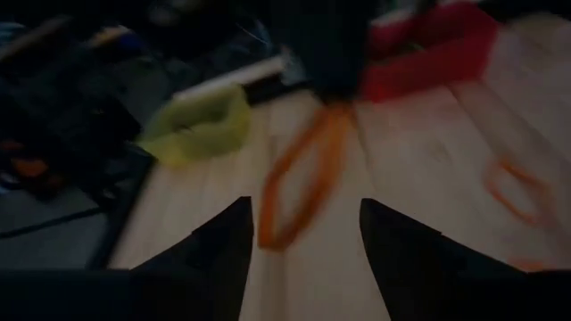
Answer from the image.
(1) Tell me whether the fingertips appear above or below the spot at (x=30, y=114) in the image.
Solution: Below
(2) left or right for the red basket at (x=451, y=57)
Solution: Right
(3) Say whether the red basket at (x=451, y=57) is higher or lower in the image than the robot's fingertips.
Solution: Higher
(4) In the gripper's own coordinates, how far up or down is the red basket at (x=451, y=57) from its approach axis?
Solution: 0.058 m up
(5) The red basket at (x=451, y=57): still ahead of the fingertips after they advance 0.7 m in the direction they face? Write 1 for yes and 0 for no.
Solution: 0
